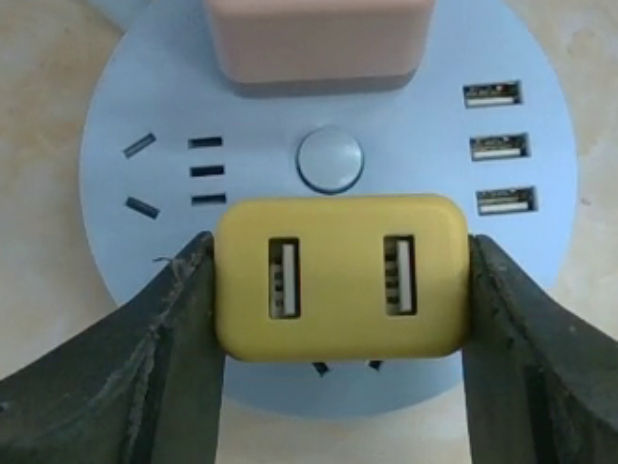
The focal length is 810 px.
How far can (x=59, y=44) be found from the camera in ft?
0.689

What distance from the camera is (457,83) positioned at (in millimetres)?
174

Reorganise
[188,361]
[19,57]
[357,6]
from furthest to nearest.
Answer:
[19,57] > [357,6] > [188,361]

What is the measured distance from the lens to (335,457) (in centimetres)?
19.6

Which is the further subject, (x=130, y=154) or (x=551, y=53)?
(x=551, y=53)

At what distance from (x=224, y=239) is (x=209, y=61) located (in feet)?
0.209

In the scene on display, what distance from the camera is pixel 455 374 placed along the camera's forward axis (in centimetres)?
18.0

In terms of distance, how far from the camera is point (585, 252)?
206mm

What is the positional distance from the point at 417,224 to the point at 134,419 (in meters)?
0.060

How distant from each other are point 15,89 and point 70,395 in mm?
146

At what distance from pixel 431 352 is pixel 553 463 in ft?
0.147

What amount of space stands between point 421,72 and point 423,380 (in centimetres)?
6.7

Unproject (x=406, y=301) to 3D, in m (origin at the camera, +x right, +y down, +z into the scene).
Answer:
(0.015, 0.010, 0.127)

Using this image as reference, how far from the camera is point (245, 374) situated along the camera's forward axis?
0.176 metres

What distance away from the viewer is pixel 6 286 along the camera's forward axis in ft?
0.655

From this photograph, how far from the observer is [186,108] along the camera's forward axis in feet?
0.582

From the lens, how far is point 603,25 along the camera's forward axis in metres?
0.217

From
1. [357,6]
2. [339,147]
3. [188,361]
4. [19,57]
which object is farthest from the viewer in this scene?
[19,57]

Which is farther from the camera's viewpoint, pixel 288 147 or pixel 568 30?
pixel 568 30

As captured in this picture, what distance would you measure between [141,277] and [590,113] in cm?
12.4

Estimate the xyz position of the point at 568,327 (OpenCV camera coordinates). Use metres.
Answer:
(0.032, 0.012, 0.100)

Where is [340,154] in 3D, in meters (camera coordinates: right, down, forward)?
(0.007, -0.016, 0.170)

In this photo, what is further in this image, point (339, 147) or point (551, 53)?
point (551, 53)
